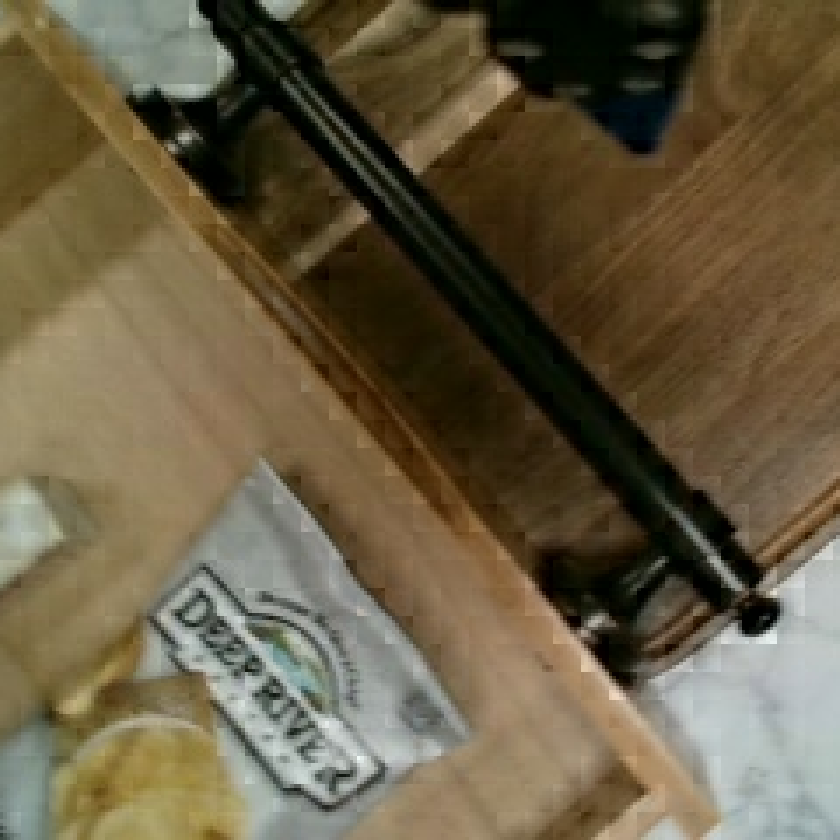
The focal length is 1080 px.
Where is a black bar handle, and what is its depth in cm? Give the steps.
Position in the image: (691, 533)
Endpoints: (470, 327), (512, 290)
Apparent span = sqrt((512 - 470)^2 + (327 - 290)^2) = 56 px
Real span ≈ 1.9 cm
Depth = focal length * real span / apparent span = 1080 * 1.9 / 56 = 36.6 cm
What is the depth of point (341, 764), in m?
0.382
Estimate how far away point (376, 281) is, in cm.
44.6
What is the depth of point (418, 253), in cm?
37.5
